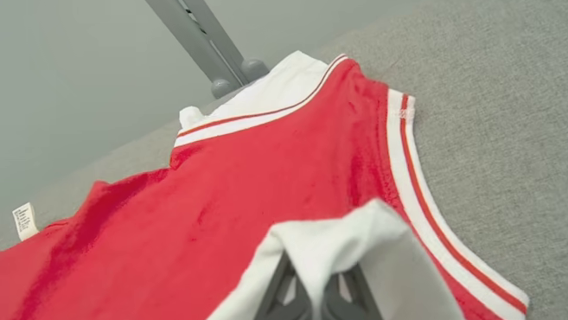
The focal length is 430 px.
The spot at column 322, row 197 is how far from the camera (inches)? 9.9 in
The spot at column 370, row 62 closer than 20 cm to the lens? nope
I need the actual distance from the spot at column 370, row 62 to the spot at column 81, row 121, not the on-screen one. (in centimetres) 66.0 cm
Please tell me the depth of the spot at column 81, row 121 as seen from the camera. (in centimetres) 82.7 cm
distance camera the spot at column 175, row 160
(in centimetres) 36.1 cm
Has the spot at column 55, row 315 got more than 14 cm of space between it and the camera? yep
